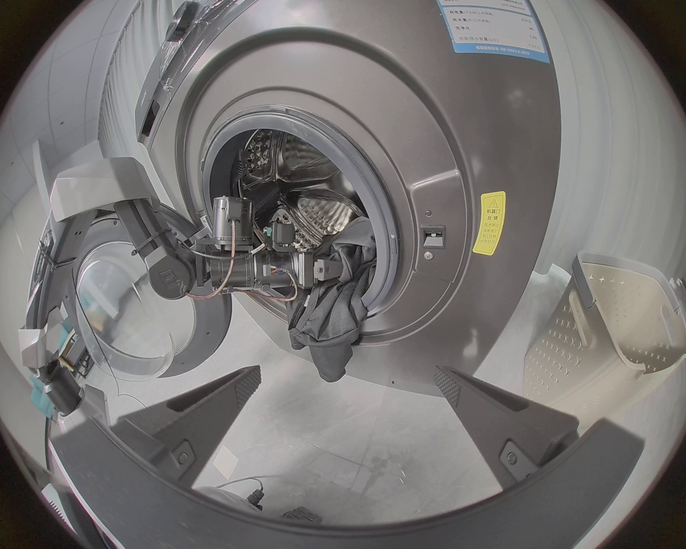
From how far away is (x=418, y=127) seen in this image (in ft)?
0.333

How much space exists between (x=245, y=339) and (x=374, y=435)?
65.6 centimetres

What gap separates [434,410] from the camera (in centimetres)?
38.0

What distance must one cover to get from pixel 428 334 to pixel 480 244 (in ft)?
0.500

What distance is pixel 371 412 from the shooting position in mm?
424

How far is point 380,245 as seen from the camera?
0.181 m

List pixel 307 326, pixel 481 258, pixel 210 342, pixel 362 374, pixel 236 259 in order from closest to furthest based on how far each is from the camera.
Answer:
pixel 481 258 < pixel 236 259 < pixel 307 326 < pixel 210 342 < pixel 362 374

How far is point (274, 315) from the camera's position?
0.427 m

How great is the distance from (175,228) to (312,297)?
0.937 ft

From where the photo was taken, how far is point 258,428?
1.437ft

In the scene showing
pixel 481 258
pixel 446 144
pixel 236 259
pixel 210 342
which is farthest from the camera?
pixel 210 342

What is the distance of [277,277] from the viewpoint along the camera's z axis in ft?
0.821

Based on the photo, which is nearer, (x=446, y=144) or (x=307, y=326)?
(x=446, y=144)

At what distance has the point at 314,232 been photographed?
58.6 centimetres

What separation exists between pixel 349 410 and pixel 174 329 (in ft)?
1.599

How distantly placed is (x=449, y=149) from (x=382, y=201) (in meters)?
0.067

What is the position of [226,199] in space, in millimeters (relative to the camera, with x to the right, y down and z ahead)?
(-139, -89, 191)

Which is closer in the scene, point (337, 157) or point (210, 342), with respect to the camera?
point (337, 157)

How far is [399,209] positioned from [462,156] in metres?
0.067

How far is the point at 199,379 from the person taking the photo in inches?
24.51

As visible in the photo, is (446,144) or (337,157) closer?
(446,144)

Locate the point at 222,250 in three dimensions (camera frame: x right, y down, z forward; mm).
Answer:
(-156, -30, 214)

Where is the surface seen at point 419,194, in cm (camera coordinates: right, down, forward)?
(6.2, -6.4, 13.7)
